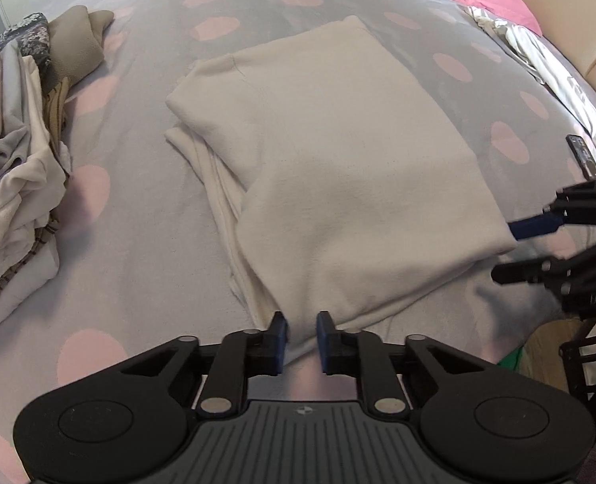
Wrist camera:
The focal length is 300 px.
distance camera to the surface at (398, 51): 13 inches
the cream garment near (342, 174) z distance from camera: 7 inches
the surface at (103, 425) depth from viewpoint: 2 inches
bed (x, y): (143, 261)
